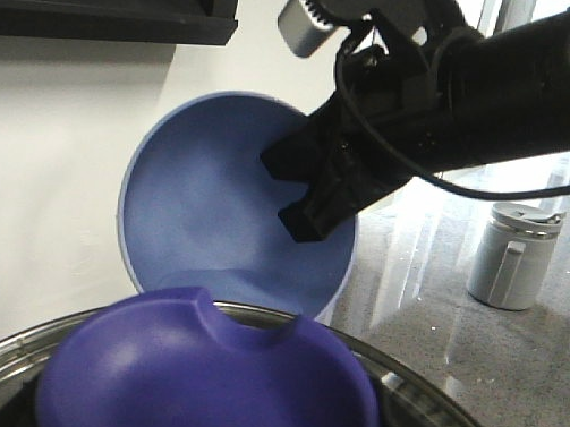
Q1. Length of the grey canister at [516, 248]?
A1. I'd say 140mm.

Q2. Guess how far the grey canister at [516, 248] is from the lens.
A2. 695mm or so.

